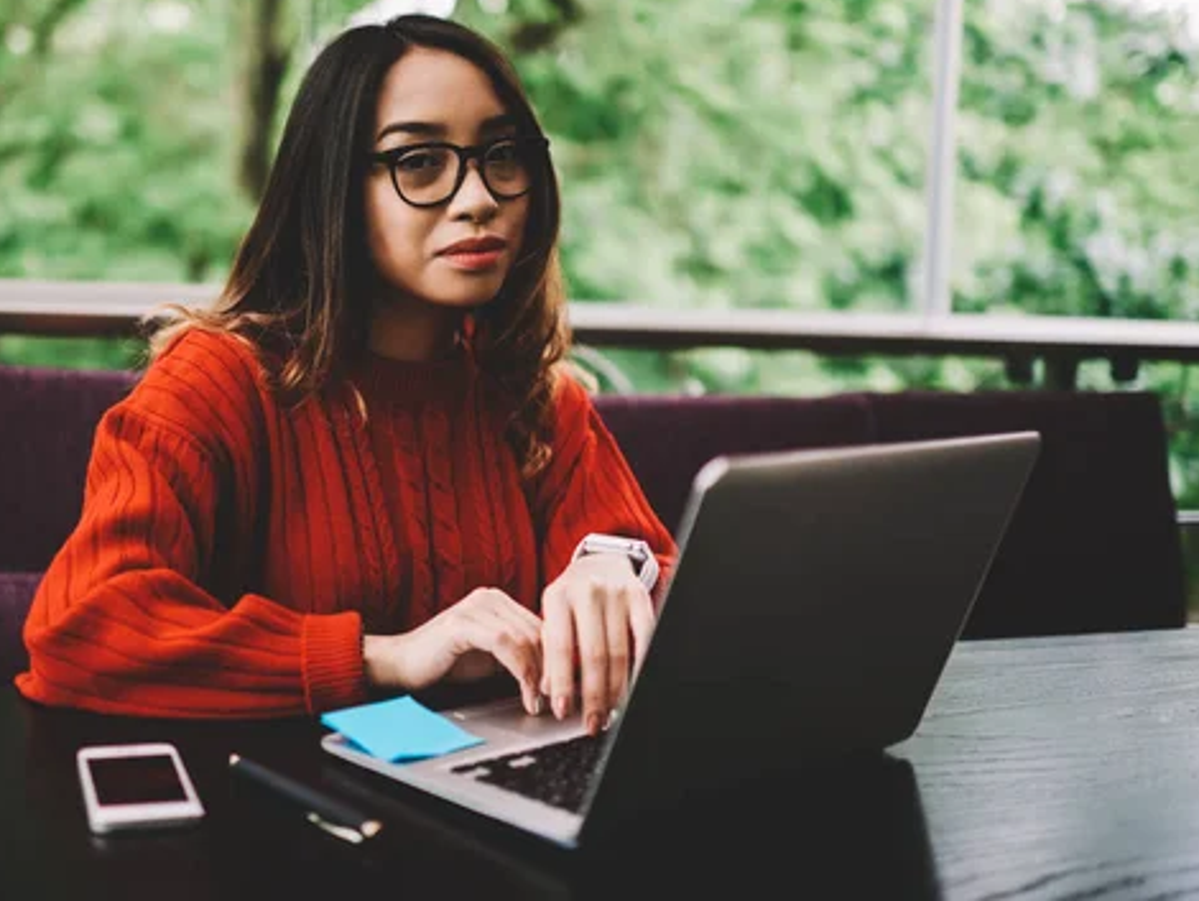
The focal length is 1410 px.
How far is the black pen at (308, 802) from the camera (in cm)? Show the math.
Opposite edges: (227, 762), (375, 838)
Real span parallel to the image plane ≈ 10.0 cm
Span in the image = sqrt((375 - 227)^2 + (838 - 762)^2) = 166 px
Depth = focal length * real span / span in the image = 1410 * 10.0 / 166 = 84.9 cm
